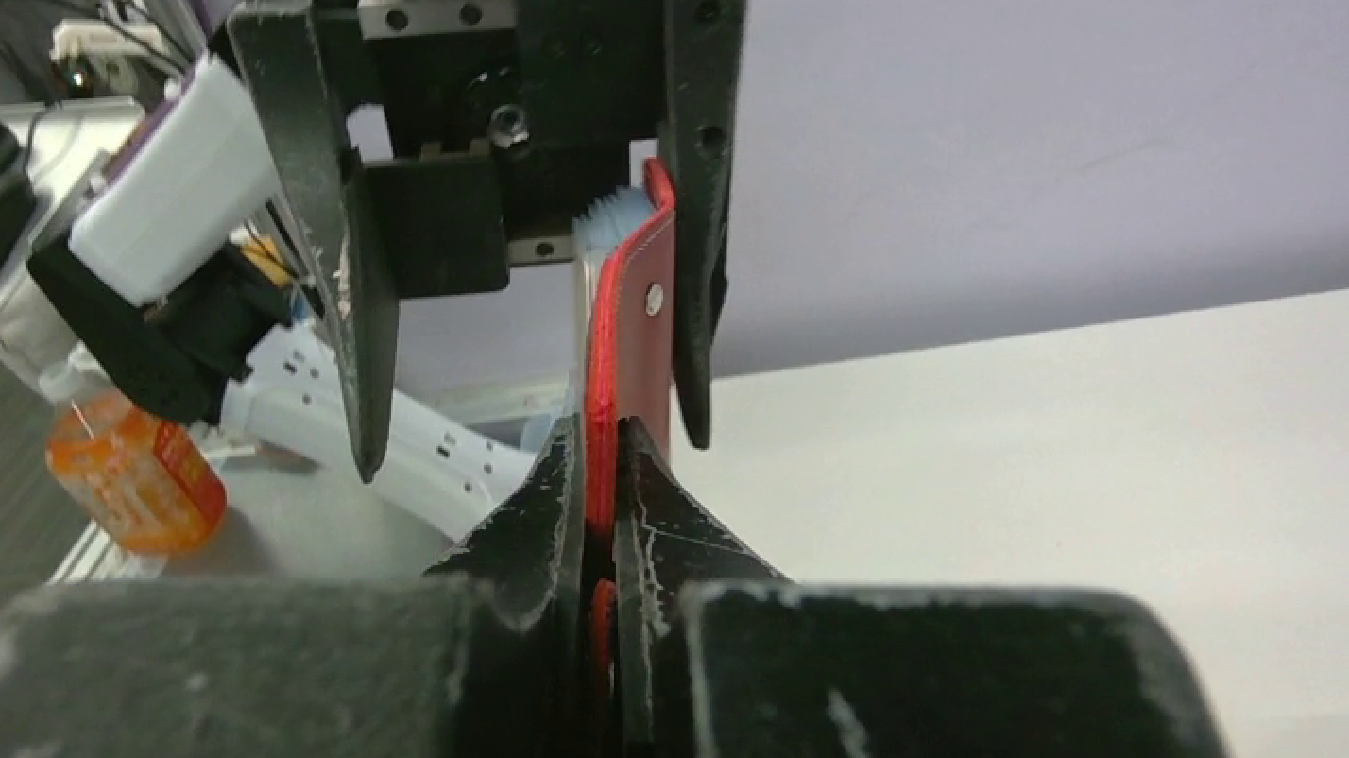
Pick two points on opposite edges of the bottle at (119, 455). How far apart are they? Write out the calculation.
True size ≈ 20.1 cm
Endpoints: (41, 377), (205, 541)
Apparent size = √((205 - 41)² + (541 - 377)²) = 232 px
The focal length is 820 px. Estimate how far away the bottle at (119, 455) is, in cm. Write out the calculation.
Depth = focal length × true size / apparent size = 820 × 20.1 / 232 = 71.0 cm
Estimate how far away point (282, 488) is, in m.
0.806
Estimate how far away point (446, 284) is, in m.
0.264
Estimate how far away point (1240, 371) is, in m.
0.651
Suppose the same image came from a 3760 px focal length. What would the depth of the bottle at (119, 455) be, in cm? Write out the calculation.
Depth = focal length × true size / apparent size = 3760 × 20.1 / 232 = 325.8 cm
